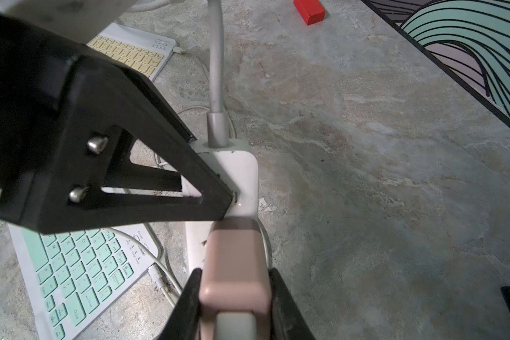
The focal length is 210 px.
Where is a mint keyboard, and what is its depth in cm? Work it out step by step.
Location: (81, 267)
Endpoints: (27, 289), (146, 256)
Apparent size = √((146 - 27)² + (289 - 256)²) = 123 px
Physical size ≈ 15.3 cm
Depth = focal length × physical size / apparent size = 210 × 15.3 / 123 = 26.1 cm
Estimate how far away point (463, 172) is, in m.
0.238
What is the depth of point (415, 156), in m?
0.251
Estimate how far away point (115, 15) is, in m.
0.091
